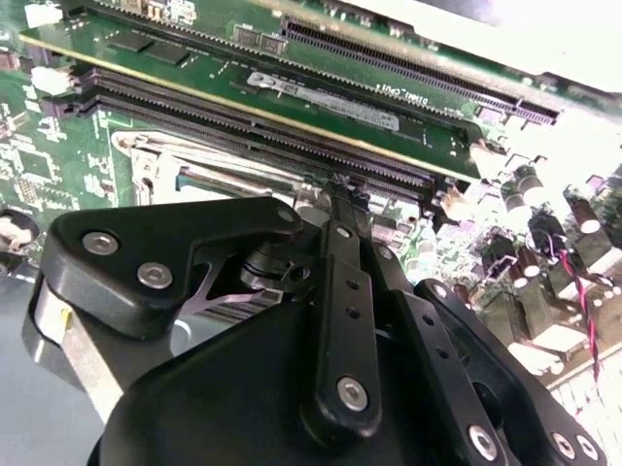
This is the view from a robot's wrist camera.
[request] the camera and the spot at (597,186) more than 6cm apart?
[reply] Yes.
[request] What's the camera's distance to the cover located at (185,160)? Tell me briefly.
[reply] It's about 15.7cm away.
[request] Of the two, the spot at (384,216) and the spot at (254,362), which is closest to the camera? Tell me briefly.
[reply] The spot at (254,362) is closer to the camera.
